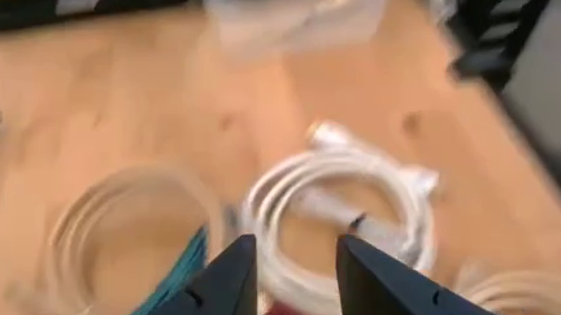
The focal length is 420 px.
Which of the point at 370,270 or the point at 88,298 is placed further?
the point at 88,298

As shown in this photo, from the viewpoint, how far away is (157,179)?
308mm

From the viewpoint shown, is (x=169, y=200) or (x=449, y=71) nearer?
(x=169, y=200)

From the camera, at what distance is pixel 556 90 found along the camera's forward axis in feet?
4.83

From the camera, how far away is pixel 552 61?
61.64 inches

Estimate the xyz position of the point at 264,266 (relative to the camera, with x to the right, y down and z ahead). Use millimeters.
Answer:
(-12, 79, 303)

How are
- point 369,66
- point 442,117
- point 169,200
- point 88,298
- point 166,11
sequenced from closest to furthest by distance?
point 88,298, point 169,200, point 442,117, point 369,66, point 166,11

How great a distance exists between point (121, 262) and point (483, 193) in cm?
29.7

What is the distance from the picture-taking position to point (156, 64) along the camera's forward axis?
1.538 ft

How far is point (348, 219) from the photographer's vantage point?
31.4 cm

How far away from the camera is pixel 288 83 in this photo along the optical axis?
441 mm

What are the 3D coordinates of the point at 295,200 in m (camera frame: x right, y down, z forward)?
(0.012, 0.035, 0.343)

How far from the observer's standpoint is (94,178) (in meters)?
0.37

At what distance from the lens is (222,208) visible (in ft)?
1.14

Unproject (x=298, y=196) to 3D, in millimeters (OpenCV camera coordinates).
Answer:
(14, 32, 344)

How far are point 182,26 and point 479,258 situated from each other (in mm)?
406

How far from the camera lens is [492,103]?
16.40 inches

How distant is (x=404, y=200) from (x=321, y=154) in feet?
0.25

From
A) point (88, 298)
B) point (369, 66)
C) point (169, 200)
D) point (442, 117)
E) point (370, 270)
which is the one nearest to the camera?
point (370, 270)

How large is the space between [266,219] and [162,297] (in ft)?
0.32

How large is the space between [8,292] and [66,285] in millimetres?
61

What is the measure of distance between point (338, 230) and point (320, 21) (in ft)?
0.76

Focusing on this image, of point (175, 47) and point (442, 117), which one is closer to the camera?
point (442, 117)
